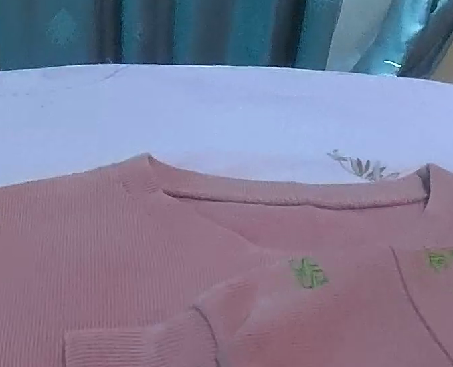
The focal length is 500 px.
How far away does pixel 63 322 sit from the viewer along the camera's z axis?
16.3cm

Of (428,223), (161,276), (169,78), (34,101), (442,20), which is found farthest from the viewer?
(442,20)

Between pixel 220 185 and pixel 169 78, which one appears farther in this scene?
pixel 169 78

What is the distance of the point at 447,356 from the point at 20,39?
3.900 feet

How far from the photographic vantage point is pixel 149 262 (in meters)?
0.194

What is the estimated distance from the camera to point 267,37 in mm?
1175

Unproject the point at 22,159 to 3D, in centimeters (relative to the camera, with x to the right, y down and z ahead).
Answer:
(-11.1, -1.7, 25.8)

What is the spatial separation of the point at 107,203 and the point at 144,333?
8.2cm

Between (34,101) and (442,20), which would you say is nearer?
(34,101)

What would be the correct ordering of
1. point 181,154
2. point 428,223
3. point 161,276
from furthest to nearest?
point 181,154
point 428,223
point 161,276

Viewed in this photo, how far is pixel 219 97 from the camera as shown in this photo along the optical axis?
1.143 ft

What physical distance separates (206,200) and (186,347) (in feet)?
0.321

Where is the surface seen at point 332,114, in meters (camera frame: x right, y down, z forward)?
(0.073, -0.051, 0.347)

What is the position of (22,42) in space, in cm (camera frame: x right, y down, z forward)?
(-48.7, -36.3, 111.9)

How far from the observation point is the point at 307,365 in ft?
0.500

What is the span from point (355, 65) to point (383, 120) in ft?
3.397

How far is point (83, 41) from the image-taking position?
1.129 meters

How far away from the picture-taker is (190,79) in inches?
14.78

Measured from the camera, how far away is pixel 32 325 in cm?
16.0

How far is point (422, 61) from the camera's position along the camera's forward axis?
1.222 m

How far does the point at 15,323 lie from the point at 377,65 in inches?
48.91

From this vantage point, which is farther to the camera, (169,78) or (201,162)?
(169,78)

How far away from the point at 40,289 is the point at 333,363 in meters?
0.110
